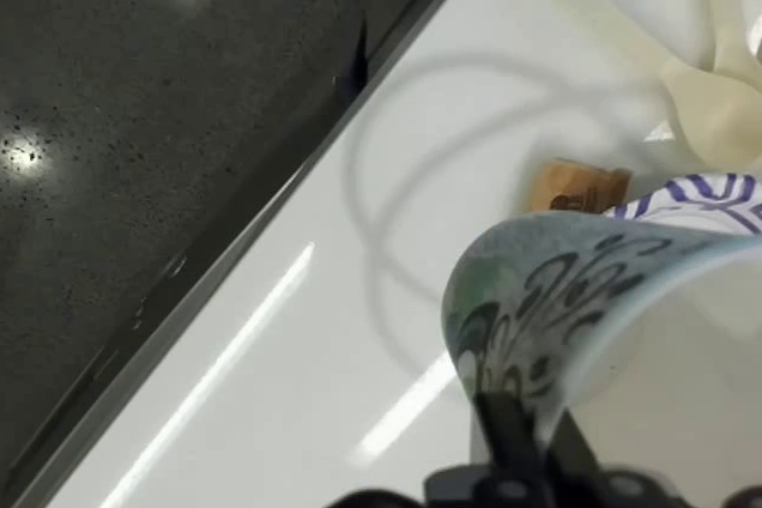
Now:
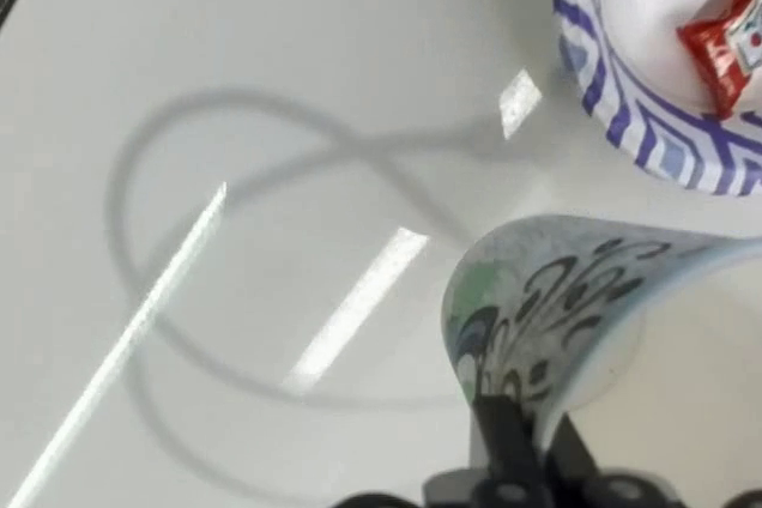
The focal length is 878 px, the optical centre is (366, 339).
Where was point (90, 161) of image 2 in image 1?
[234, 394]
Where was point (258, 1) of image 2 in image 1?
[349, 309]
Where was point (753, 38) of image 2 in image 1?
hidden
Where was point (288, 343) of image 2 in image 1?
hidden
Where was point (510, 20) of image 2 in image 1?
hidden
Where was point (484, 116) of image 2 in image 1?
hidden
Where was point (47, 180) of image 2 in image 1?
[206, 403]
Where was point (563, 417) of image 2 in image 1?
on the gripper
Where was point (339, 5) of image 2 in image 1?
[401, 313]
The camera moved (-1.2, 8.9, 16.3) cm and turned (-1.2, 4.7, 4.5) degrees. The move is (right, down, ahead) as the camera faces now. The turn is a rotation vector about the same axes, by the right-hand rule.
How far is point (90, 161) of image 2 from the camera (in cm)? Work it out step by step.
Same point in image 1: (234, 394)
Lens distortion: small
Without the rotation = (234, 394) rotated by (1.2, -4.7, -4.5) degrees = (164, 389)
Shift in y = 389 - 161 = 228 px
Pixels from centre = 389 - 339 = 50 px
Depth = (focal length × move down - pixels from centre × move ahead) / shift = (878 × 8.9 - 50 × 16.3) / 228 = (7814.2 - 815) / 228 = 6999.2 / 228 = 30.7 cm
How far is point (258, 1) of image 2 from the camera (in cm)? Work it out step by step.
Same point in image 1: (349, 309)
Lens distortion: small
Without the rotation = (349, 309) rotated by (1.2, -4.7, -4.5) degrees = (274, 295)
Shift in y = 295 - 1 = 294 px
Pixels from centre = 295 - 339 = -44 px
Depth = (focal length × move down - pixels from centre × move ahead) / shift = (878 × 8.9 - (-44) × 16.3) / 294 = (7814.2 - (-717.2)) / 294 = 8531.4 / 294 = 29.0 cm
